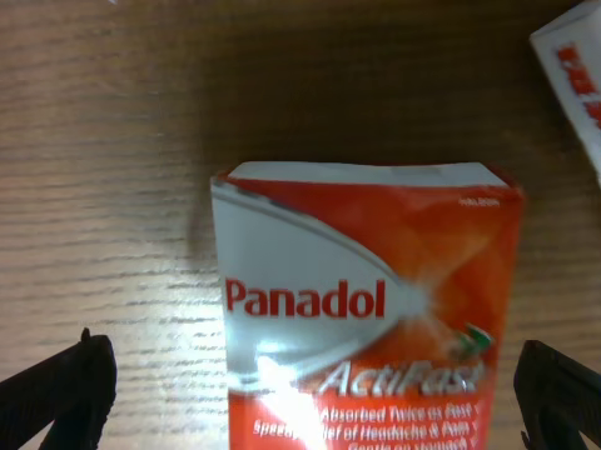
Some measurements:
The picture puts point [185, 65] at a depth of 4.5in.
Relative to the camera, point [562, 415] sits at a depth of 3.0in.
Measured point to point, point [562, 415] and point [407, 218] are 1.9in apart.
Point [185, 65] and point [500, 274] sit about 3.9in from each other.
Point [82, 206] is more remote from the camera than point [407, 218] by 1.4in.
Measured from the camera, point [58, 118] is 4.7in away.
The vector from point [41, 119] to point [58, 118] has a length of 0.2in.
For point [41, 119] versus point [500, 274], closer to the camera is point [500, 274].
